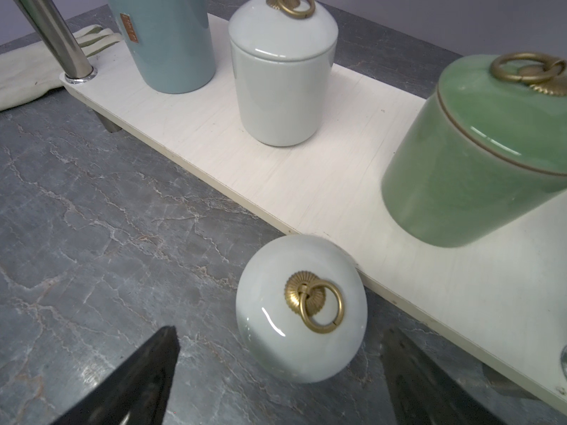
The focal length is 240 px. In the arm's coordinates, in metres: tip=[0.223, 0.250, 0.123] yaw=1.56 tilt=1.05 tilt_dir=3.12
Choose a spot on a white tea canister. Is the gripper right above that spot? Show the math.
White tea canister: pixel (304, 340)
Spot straight below the gripper: (277, 349)
Offset right in the image ≈ 0.014 m
Offset up in the image ≈ 0.004 m
Image right, in the arm's axes = (cos(yaw), sin(yaw)) = (cos(1.56), sin(1.56)) = (0.011, 1.000)
Image up, in the arm's axes = (-sin(yaw), cos(yaw)) = (-1.000, 0.011)
Move = offset right × image right + offset up × image up = 0.014 × (0.011, 1.000) + 0.004 × (-1.000, 0.011) = (-0.004, 0.014) m
Goal = tip + move = (0.223, 0.250) + (-0.004, 0.014) = (0.219, 0.264) m
Length of the move = √((-0.004)² + 0.014²) = 0.015 m
Lined up (within 0.02 m)? 0.015 < 0.02, so yes
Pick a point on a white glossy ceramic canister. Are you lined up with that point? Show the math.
White glossy ceramic canister: pixel (283, 39)
Spot straight below the gripper: (277, 349)
Offset right in the image ≈ 0.001 m
Offset up in the image ≈ 0.150 m
Image right, in the arm's axes = (cos(yaw), sin(yaw)) = (cos(1.56), sin(1.56)) = (0.011, 1.000)
Image up, in the arm's axes = (-sin(yaw), cos(yaw)) = (-1.000, 0.011)
Move = offset right × image right + offset up × image up = 0.001 × (0.011, 1.000) + 0.150 × (-1.000, 0.011) = (-0.150, 0.003) m
Goal = tip + move = (0.223, 0.250) + (-0.150, 0.003) = (0.073, 0.253) m
Length of the move = √((-0.150)² + 0.003²) = 0.150 m
Lined up (within 0.02 m)? 0.150 ≥ 0.02, so no
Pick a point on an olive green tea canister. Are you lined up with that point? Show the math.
Olive green tea canister: pixel (512, 131)
Spot straight below the gripper: (277, 349)
Offset right in the image ≈ 0.100 m
Offset up in the image ≈ 0.073 m
Image right, in the arm's axes = (cos(yaw), sin(yaw)) = (cos(1.56), sin(1.56)) = (0.011, 1.000)
Image up, in the arm's axes = (-sin(yaw), cos(yaw)) = (-1.000, 0.011)
Move = offset right × image right + offset up × image up = 0.100 × (0.011, 1.000) + 0.073 × (-1.000, 0.011) = (-0.072, 0.101) m
Goal = tip + move = (0.223, 0.250) + (-0.072, 0.101) = (0.151, 0.351) m
Length of the move = √((-0.072)² + 0.101²) = 0.124 m
Lined up (within 0.02 m)? 0.124 ≥ 0.02, so no
